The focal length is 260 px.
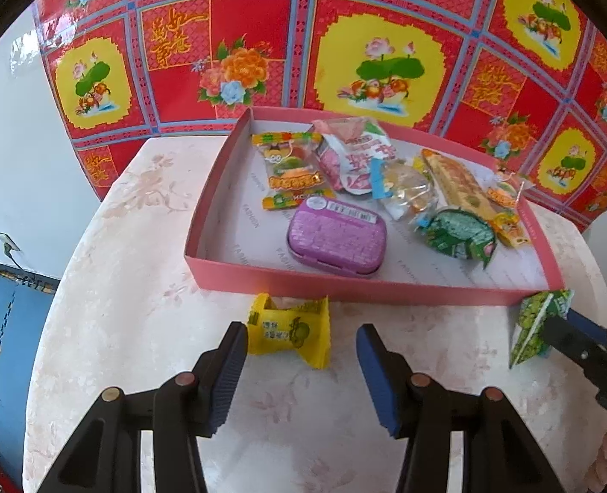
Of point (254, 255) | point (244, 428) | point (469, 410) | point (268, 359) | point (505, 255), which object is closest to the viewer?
point (469, 410)

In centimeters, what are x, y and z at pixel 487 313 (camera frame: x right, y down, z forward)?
(13.1, 4.5, 14.7)

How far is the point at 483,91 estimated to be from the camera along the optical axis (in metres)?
0.17

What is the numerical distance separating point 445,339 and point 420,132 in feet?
0.63

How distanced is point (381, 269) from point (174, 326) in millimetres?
125

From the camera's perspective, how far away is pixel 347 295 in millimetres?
132

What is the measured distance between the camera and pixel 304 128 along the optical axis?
22.3 centimetres

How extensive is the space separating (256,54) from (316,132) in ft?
0.30

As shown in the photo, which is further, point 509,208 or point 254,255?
point 509,208

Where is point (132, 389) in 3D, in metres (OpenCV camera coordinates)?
(-0.087, 0.071, 0.097)

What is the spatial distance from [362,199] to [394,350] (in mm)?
109

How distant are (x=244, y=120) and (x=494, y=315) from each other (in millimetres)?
252

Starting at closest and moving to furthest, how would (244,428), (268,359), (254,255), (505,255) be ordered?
(244,428)
(268,359)
(254,255)
(505,255)

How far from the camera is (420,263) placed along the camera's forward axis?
0.16 metres

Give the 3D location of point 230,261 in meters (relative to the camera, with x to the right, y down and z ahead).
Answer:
(-0.043, 0.008, 0.150)

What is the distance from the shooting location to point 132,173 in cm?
19.0

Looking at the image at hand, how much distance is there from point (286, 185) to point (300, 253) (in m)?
0.05

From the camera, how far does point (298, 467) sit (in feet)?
0.29

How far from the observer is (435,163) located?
21.9cm

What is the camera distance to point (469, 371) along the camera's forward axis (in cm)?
12.2

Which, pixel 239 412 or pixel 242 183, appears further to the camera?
pixel 242 183

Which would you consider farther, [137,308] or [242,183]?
[242,183]

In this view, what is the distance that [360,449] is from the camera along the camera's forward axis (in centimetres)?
9.5
